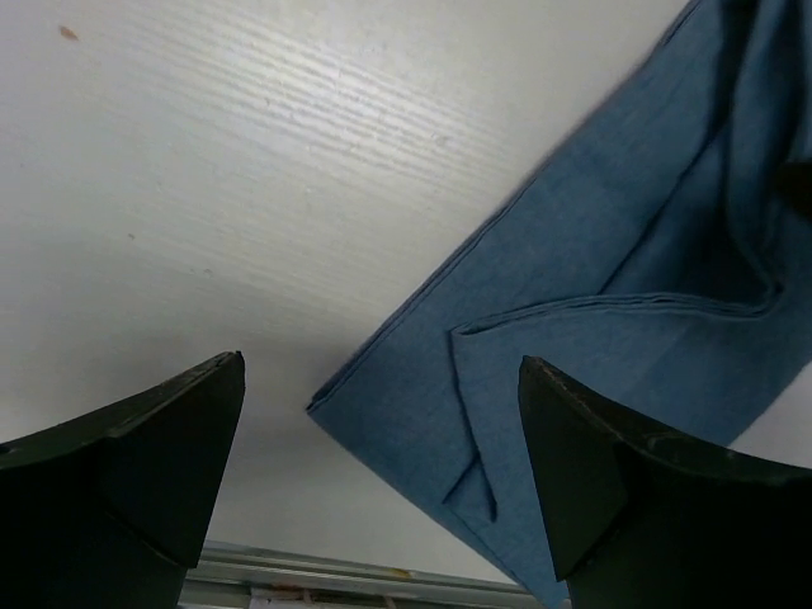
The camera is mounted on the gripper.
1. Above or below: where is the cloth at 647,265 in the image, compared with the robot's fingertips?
above
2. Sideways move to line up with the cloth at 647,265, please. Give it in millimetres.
143 mm right
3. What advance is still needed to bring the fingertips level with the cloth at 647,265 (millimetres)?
approximately 111 mm
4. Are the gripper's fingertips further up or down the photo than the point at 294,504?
up
